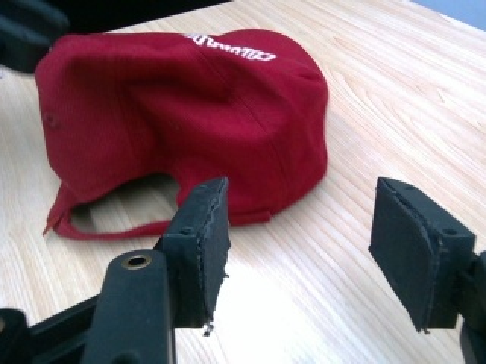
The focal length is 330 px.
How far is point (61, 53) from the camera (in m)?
0.169
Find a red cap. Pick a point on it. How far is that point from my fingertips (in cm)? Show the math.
Where the fingertips would meet: pixel (298, 207), depth ≈ 11.2 cm
Red cap: pixel (193, 108), depth ≈ 18.8 cm
Ahead = object depth - fingertip depth = 18.8 - 11.2 = 7.6 cm
Right of the fingertips ≈ -5.4 cm
Down from the fingertips ≈ -5.1 cm
Distance = √(ahead² + right² + down²) = √(7.6² + (-5.4)² + (-5.1)²) = 10.6 cm
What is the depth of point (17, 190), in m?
0.227
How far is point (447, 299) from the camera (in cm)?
7.5
